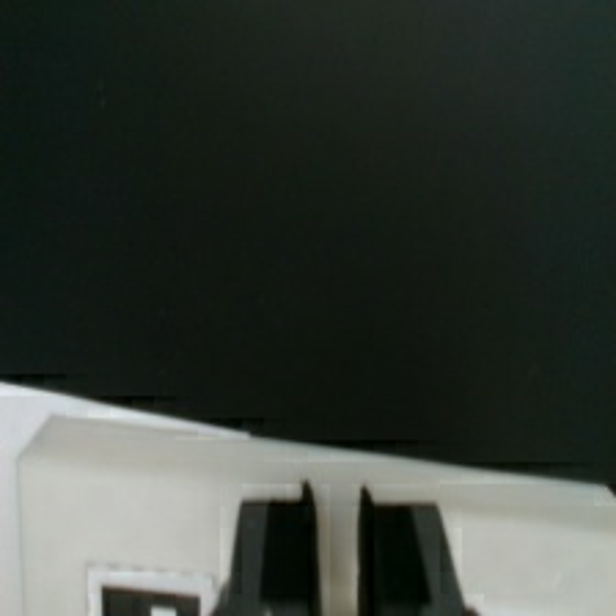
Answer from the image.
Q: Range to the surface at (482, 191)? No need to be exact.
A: 12 cm
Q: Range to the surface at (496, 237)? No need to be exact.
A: 12 cm
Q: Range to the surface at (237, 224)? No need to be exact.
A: 12 cm
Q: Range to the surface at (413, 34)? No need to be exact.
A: 11 cm
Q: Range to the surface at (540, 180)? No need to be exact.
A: 11 cm
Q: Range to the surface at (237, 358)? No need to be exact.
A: 13 cm
